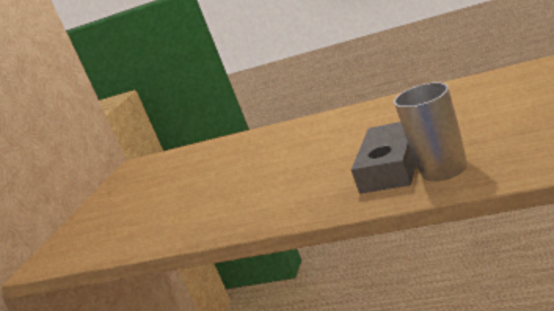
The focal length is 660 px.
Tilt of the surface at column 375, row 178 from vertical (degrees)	0 deg
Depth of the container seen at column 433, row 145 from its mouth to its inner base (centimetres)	13.1 centimetres
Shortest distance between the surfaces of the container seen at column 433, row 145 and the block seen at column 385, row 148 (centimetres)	0.9 centimetres
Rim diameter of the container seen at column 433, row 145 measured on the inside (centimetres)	8.4 centimetres
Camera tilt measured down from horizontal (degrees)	21 deg
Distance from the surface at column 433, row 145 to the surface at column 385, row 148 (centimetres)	12.5 centimetres
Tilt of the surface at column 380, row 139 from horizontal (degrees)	1 deg
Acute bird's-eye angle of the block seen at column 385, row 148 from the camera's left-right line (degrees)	71 deg
